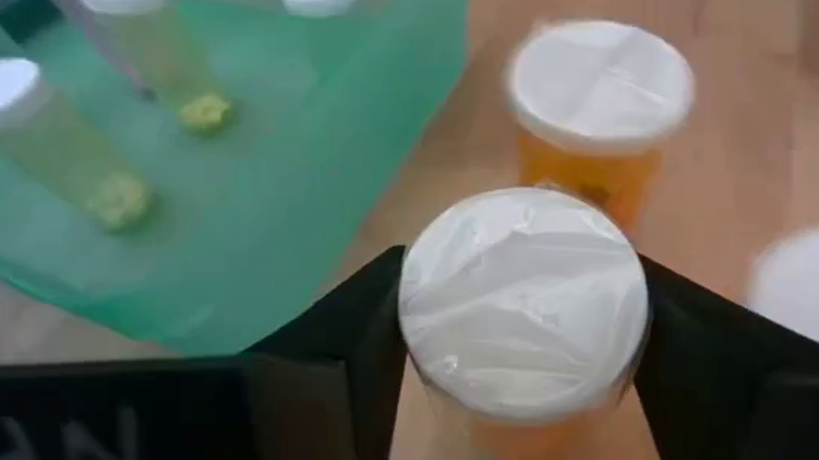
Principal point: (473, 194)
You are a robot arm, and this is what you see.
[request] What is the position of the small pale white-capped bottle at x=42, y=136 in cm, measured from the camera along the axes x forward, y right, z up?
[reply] (15.0, -13.4, 1.8)
